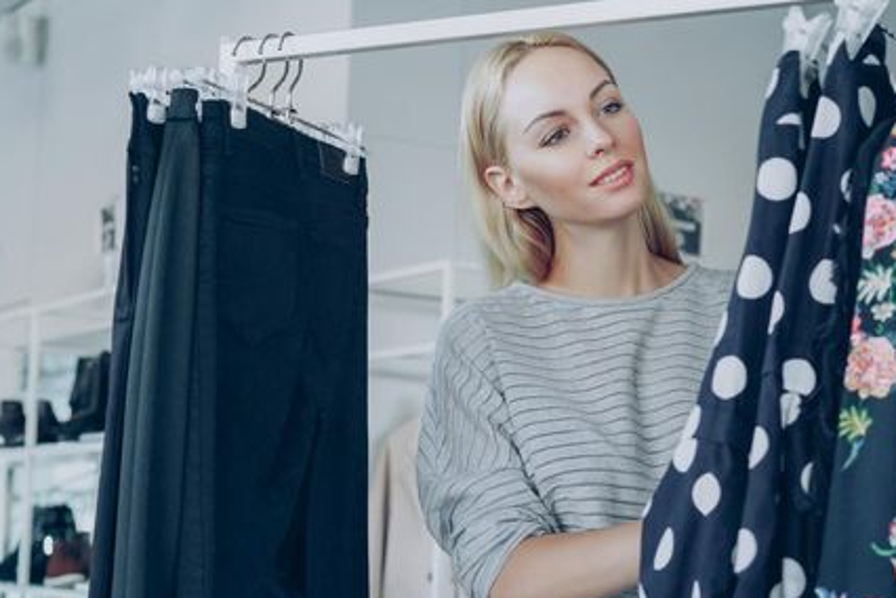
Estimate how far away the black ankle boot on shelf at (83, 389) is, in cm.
566.0
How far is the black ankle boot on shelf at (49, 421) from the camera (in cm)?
589.5
